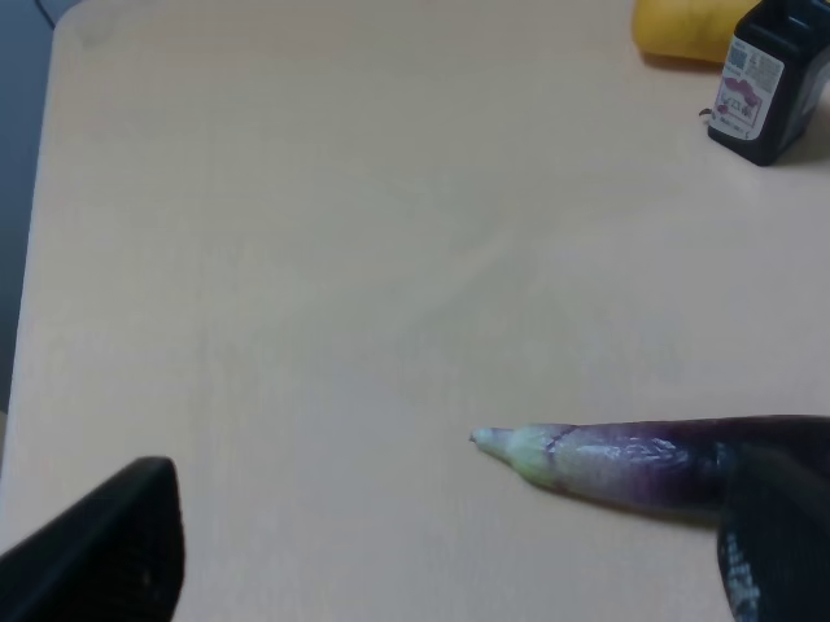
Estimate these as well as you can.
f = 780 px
what's the side-to-side gap from the fingers to the eggplant at x=623, y=464
Round it. 7 cm right
How far must you still advance to be level with the eggplant at x=623, y=464? Round it. 15 cm
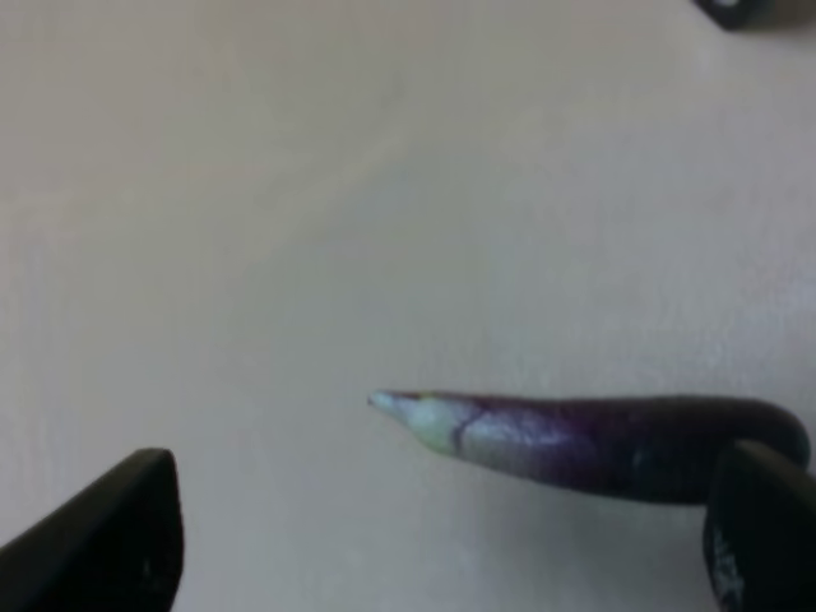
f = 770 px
what's the side-to-side gap from the fingers to the eggplant at x=587, y=441
Round it. 6 cm right
How far must you still advance to be level with the eggplant at x=587, y=441? Round it. 13 cm
